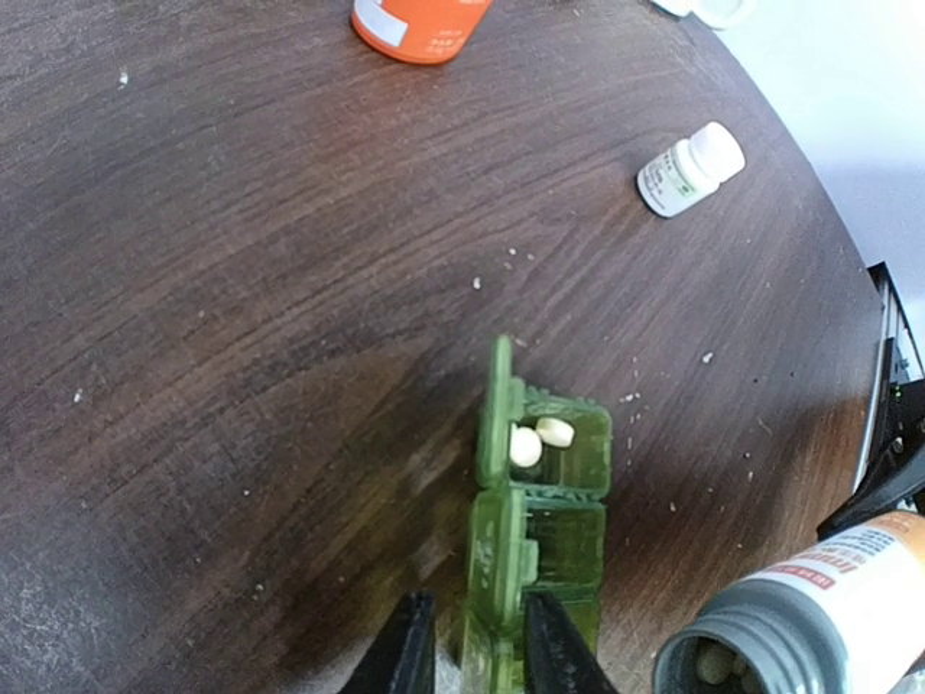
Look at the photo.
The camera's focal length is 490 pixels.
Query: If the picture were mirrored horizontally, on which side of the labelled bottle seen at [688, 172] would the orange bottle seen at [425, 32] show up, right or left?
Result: Right
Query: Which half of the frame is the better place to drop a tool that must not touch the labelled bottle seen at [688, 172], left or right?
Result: Left
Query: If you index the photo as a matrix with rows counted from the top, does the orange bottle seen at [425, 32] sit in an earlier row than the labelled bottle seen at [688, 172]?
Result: Yes
